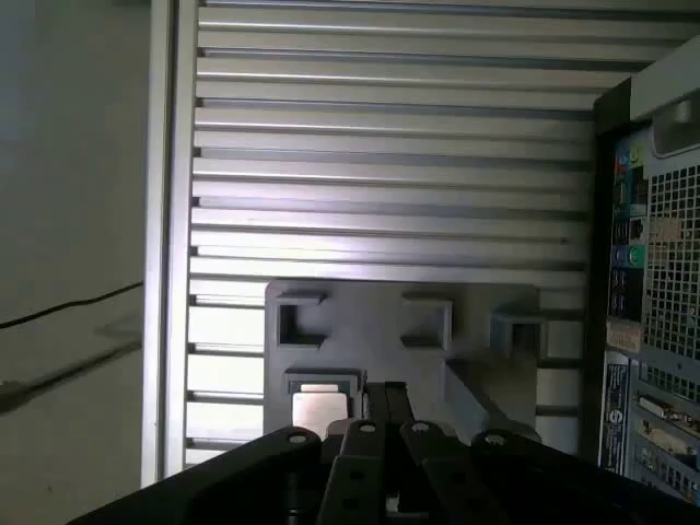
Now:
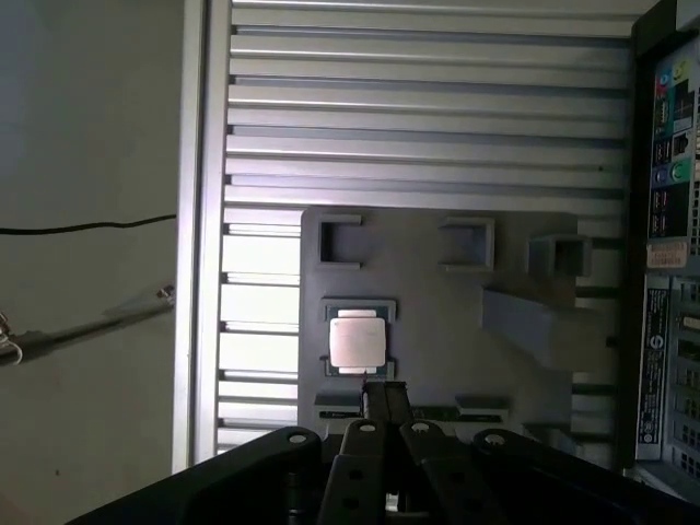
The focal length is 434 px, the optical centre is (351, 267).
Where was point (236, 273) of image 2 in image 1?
[203, 343]
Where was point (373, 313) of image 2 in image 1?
[335, 387]
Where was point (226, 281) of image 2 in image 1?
[193, 351]
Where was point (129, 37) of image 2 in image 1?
[120, 55]
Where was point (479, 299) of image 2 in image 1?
[441, 371]
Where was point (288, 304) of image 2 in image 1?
[254, 373]
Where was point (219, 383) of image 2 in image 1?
[186, 451]
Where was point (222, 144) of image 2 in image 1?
[187, 217]
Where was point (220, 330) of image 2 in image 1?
[187, 400]
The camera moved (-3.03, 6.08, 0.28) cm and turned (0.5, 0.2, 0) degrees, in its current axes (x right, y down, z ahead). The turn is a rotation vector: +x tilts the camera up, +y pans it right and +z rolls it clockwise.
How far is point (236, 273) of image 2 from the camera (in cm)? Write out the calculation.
Same point in image 1: (203, 343)
Lens distortion: small
With the camera's turn undone = (203, 343) rotated by (-0.5, -0.2, 0) degrees = (201, 347)
Disparity in y = 347 - 273 = 74 px
Pixels from centre = 347 - 267 = 80 px
Depth = (focal length * move down - pixels from centre * move ahead) / disparity = (434 * 6.08 - 80 * 0.28) / 74 = (2638.72 - 22.4) / 74 = 2616.32 / 74 = 35.4 cm
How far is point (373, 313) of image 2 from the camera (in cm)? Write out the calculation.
Same point in image 1: (335, 387)
Lens distortion: small
With the camera's turn undone = (335, 387) rotated by (-0.5, -0.2, 0) degrees = (333, 391)
Disparity in y = 391 - 313 = 78 px
Pixels from centre = 391 - 267 = 124 px
Depth = (focal length * move down - pixels from centre * move ahead) / disparity = (434 * 6.08 - 124 * 0.28) / 78 = (2638.72 - 34.72) / 78 = 2604 / 78 = 33.4 cm
